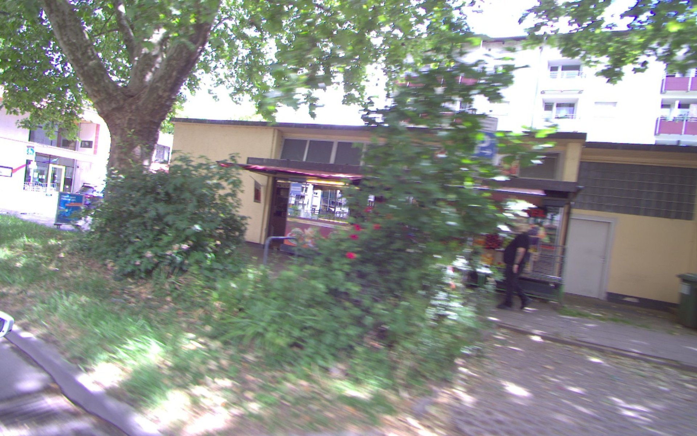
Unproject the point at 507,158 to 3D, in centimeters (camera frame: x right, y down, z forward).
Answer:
(187, -78, 425)

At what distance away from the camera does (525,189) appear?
823 centimetres

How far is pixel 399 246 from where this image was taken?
4072mm

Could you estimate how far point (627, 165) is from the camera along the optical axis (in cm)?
931

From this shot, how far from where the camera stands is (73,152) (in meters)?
31.4

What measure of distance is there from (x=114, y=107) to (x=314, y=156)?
6075mm

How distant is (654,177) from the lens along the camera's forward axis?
9070 mm

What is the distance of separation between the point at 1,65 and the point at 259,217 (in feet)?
23.7

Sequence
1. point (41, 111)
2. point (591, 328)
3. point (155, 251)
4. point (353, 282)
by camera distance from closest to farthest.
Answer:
point (353, 282) < point (155, 251) < point (591, 328) < point (41, 111)

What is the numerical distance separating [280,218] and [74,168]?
3041cm

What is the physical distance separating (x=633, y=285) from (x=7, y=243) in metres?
13.7

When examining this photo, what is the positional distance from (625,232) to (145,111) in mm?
11590

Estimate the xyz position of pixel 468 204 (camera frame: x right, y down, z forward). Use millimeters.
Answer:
(1305, -244, 3964)

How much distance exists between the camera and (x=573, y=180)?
8998 millimetres

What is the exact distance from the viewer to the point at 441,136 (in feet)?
11.4

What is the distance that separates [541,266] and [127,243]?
27.7 feet

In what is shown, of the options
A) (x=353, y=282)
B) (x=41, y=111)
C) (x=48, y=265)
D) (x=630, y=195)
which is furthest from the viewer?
(x=41, y=111)

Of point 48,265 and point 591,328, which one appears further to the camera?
point 591,328

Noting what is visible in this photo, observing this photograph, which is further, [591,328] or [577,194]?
[577,194]

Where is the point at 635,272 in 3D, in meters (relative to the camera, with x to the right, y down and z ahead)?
(7.26, 1.10, 9.13)

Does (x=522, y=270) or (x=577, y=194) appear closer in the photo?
(x=522, y=270)

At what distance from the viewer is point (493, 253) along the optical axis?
845 cm

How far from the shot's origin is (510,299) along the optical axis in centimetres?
696
